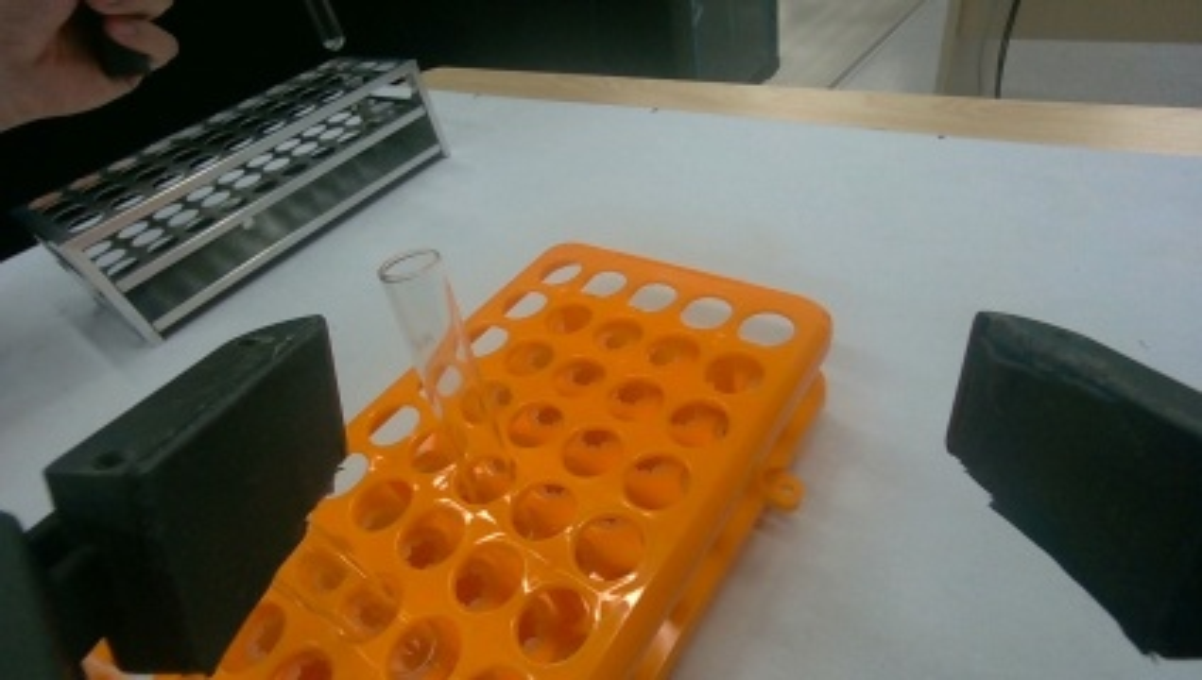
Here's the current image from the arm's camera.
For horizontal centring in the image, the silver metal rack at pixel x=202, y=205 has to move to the right.
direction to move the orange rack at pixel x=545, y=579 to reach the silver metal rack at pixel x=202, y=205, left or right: left
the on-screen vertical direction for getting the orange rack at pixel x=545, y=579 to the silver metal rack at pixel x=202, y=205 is up
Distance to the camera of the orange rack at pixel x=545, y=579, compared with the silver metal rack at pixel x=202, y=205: closer.
